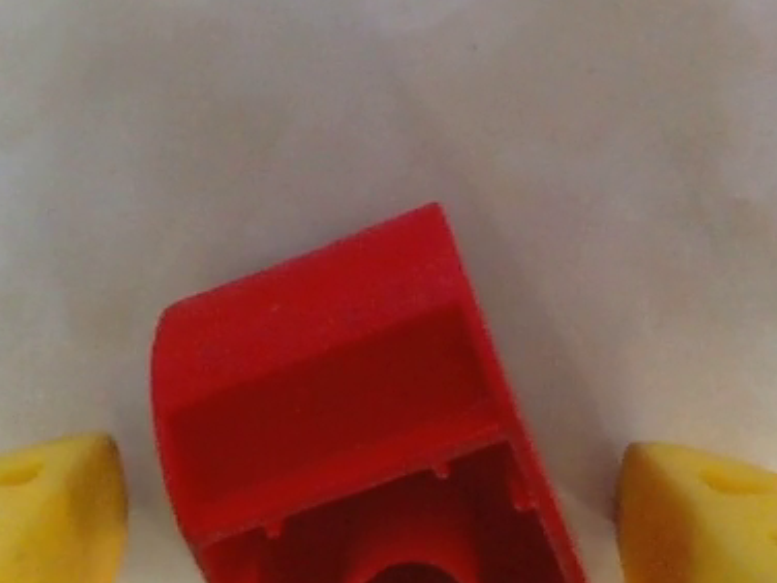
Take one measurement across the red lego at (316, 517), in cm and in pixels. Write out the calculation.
Real span ≈ 3.0 cm
Opposite edges: (199, 564), (526, 436)
Span in the image = √((526 − 199)² + (564 − 436)²) = 351 px
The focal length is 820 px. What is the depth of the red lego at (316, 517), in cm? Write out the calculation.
Depth = focal length × real span / span in the image = 820 × 3.0 / 351 = 7.0 cm
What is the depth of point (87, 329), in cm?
9.4
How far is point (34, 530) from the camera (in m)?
0.071
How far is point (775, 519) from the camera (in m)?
0.071
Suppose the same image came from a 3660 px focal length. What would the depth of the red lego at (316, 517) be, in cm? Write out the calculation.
Depth = focal length × real span / span in the image = 3660 × 3.0 / 351 = 31.3 cm
